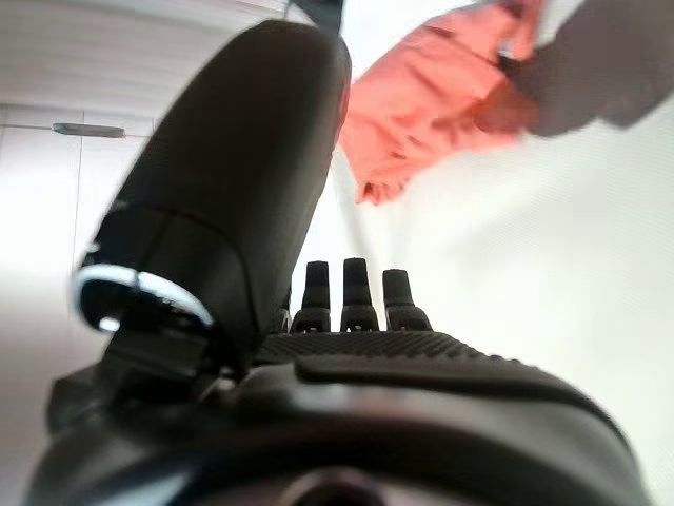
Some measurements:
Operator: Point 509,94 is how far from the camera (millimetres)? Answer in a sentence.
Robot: The depth is 302 millimeters.
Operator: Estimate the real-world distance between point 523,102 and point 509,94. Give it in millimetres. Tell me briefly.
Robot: Approximately 17 millimeters.
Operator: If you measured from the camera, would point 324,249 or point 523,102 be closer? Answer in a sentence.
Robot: Point 523,102 is nearer the lens.
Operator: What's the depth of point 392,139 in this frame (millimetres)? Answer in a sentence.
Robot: It's 381 millimeters away.
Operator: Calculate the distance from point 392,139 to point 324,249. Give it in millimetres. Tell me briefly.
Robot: Roughly 376 millimeters.
